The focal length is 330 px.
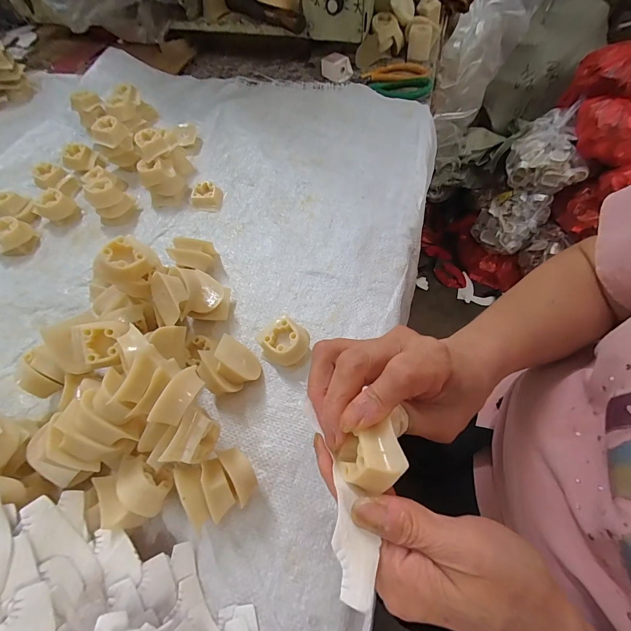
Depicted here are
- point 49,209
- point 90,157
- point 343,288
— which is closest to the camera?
point 343,288

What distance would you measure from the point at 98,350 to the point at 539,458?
0.363 metres

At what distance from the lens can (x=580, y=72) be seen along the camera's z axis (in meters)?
0.963

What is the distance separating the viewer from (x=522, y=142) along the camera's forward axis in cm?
104.7

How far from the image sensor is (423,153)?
18.22 inches

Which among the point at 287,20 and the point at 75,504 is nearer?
the point at 75,504

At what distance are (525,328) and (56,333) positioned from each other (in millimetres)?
379

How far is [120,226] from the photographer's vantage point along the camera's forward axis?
0.428 metres

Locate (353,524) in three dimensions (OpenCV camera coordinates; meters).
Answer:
(0.017, 0.096, 0.152)

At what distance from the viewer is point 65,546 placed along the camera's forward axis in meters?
0.208

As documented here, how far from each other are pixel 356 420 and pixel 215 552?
18.3 centimetres

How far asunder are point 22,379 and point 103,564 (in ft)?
0.542

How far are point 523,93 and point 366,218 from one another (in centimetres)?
114.1

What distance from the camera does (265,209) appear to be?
0.426 metres

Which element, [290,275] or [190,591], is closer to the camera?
[190,591]

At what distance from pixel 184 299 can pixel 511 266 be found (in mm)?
1182

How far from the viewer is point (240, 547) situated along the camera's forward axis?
0.250 meters

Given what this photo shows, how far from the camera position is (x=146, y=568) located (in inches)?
8.66

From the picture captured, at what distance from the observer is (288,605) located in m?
0.233

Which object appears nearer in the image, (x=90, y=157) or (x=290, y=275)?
(x=290, y=275)

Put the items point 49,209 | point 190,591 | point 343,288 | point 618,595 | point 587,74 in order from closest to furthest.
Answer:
1. point 618,595
2. point 190,591
3. point 343,288
4. point 49,209
5. point 587,74

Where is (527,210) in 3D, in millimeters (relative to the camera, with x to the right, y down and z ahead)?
(670, -332, 1045)

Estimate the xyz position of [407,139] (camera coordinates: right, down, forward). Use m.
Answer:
(0.132, -0.253, 0.476)
